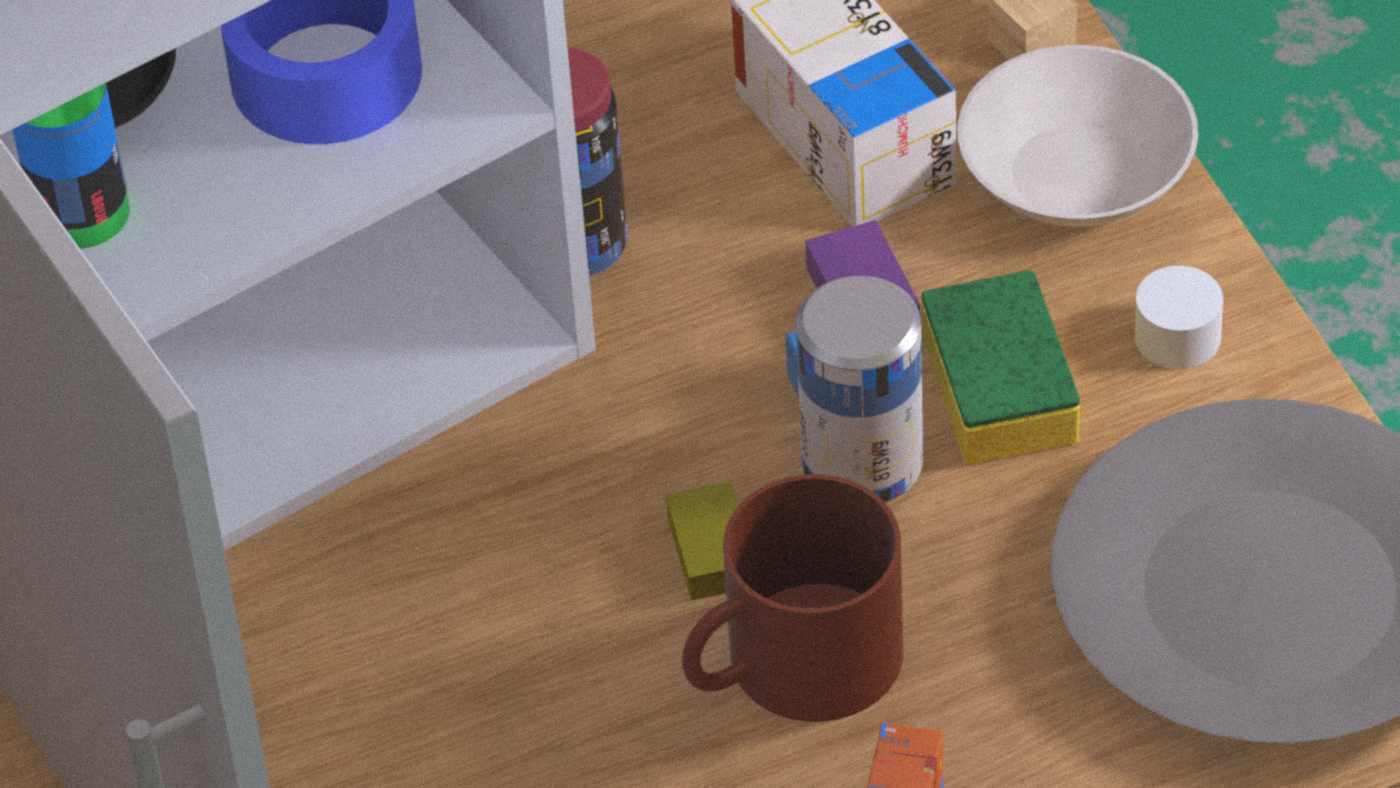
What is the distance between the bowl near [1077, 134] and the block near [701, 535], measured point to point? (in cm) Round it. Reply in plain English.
The segment joining the bowl near [1077, 134] and the block near [701, 535] has a length of 37 centimetres.
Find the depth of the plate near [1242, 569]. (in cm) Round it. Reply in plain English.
Seen from the camera, the plate near [1242, 569] lies at a depth of 256 centimetres.
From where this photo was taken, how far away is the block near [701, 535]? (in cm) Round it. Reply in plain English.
The picture puts the block near [701, 535] at a depth of 258 centimetres.
